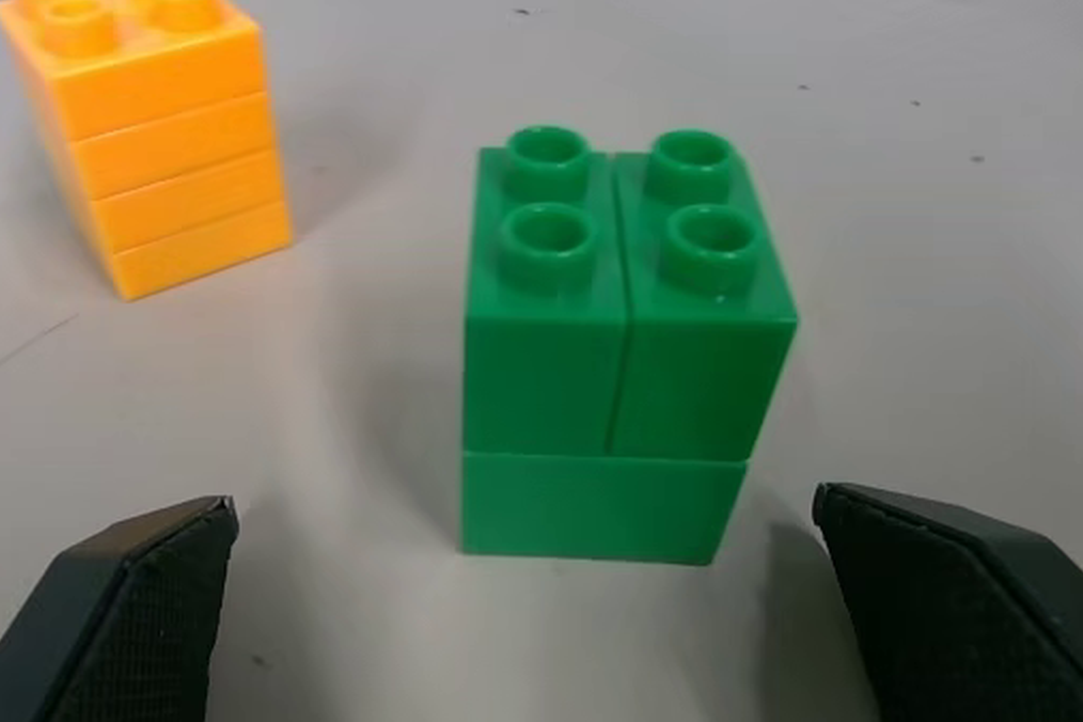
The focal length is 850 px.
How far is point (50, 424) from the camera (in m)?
0.120
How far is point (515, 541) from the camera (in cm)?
10.5
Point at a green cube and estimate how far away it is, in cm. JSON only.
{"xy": [714, 315], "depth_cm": 8.0}
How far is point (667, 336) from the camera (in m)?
0.081
